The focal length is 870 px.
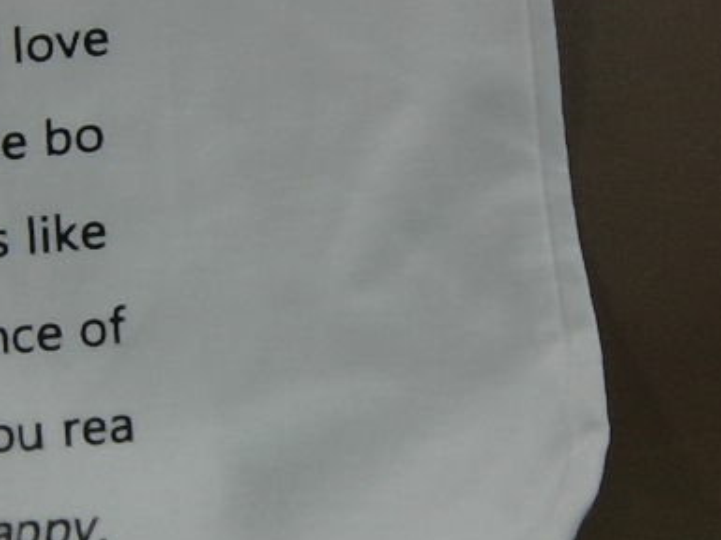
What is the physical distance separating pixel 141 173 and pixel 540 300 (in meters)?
0.094

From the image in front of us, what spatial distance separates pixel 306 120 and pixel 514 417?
0.080 m

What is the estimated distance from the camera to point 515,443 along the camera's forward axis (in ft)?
0.624

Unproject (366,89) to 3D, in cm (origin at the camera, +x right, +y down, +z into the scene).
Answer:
(0.1, -4.1, 19.3)

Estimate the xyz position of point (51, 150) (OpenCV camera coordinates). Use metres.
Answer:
(-0.071, -0.027, 0.198)

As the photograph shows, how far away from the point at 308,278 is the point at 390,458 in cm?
4.4

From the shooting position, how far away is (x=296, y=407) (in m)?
0.194

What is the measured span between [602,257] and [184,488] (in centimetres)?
10.6

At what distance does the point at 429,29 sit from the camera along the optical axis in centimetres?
19.2

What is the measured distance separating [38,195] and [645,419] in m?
0.145

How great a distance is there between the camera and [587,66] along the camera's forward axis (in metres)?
0.192

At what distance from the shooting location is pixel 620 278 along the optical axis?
7.52 inches

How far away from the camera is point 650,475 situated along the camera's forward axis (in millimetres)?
190

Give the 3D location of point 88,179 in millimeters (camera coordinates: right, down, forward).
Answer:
(-62, -21, 197)

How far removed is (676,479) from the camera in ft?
0.624

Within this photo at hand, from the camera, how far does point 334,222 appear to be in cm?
19.4

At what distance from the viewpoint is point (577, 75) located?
19.2 centimetres

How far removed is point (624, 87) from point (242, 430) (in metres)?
0.114
